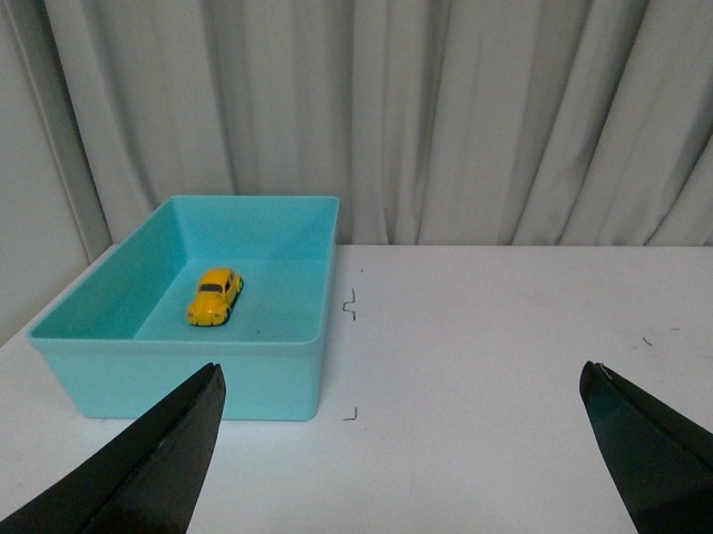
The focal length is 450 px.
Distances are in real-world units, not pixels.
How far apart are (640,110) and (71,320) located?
0.681 metres

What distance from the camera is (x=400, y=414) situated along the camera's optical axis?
421mm

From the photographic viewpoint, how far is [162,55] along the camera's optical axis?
530 millimetres

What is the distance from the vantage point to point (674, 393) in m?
0.448

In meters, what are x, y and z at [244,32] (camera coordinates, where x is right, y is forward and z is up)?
(-0.131, 0.520, 0.284)

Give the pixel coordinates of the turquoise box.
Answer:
(280, 379)

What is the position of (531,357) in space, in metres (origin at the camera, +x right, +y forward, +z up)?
(0.195, 0.493, -0.094)

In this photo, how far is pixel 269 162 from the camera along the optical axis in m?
0.602

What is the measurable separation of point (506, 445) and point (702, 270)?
0.497m

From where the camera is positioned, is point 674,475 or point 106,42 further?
point 106,42

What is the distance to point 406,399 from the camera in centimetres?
43.6

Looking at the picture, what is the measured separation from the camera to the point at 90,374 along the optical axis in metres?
0.364

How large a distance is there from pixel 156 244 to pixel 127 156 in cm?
13.4

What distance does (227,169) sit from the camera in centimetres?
58.9

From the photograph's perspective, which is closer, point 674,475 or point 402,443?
point 674,475

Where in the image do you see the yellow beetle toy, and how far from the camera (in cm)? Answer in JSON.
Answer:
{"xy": [214, 296], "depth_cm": 51.6}

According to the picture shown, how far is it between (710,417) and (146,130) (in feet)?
2.350

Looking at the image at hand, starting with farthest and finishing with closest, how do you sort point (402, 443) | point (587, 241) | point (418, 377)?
1. point (587, 241)
2. point (418, 377)
3. point (402, 443)

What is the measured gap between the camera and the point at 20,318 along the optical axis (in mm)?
529
